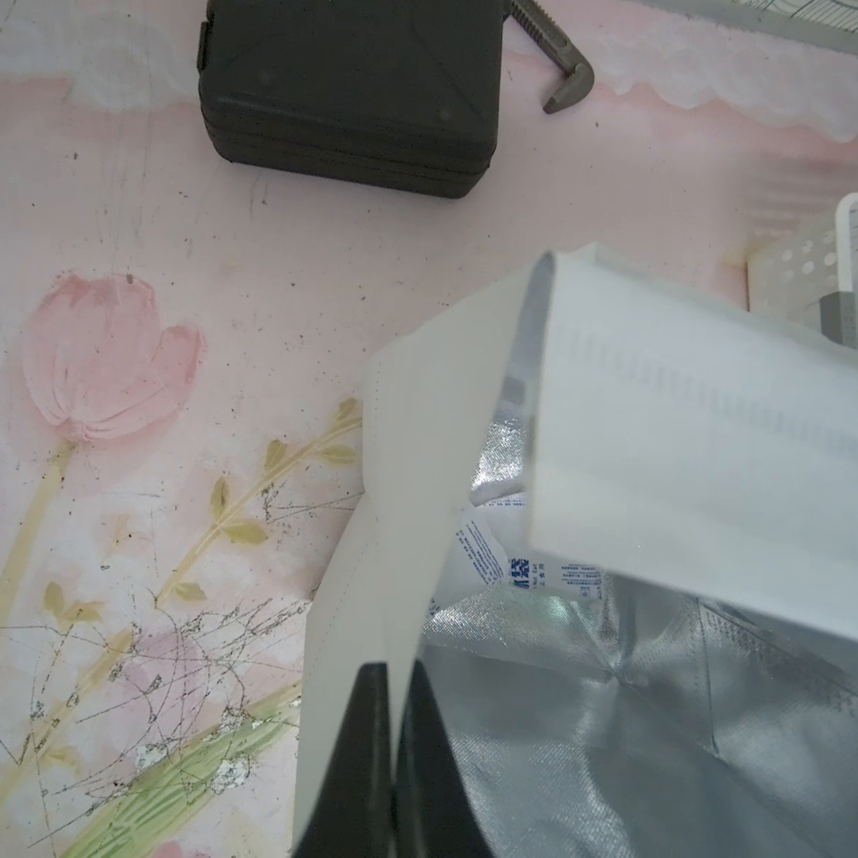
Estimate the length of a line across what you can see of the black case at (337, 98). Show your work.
Actual size ≈ 18.3 cm
Edges: (200, 98), (497, 98)
Size in the image = 497 - 200 = 297 px
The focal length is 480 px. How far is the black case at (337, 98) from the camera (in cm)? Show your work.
Distance = focal length × actual size / size in the image = 480 × 18.3 / 297 = 29.6 cm
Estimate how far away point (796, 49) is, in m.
0.432
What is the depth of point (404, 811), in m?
0.068
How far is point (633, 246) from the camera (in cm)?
38.9
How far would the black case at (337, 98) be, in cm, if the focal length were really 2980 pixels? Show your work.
Distance = focal length × actual size / size in the image = 2980 × 18.3 / 297 = 183.6 cm
